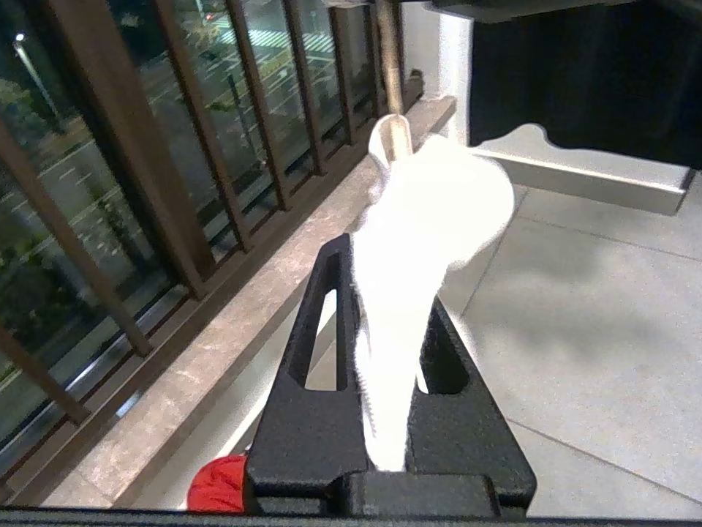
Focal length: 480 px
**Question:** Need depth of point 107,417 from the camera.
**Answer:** I'd estimate 67.9 cm.

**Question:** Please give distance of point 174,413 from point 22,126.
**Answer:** Around 44.4 cm.

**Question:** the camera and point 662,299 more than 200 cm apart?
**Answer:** No.

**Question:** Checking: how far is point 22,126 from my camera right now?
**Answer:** It's 52.5 cm away.

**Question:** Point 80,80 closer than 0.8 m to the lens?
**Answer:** Yes.

